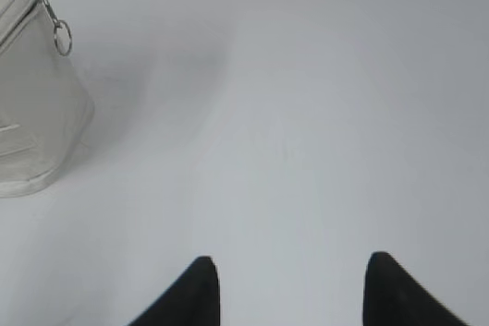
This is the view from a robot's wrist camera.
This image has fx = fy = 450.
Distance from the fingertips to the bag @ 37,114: 34.9 cm.
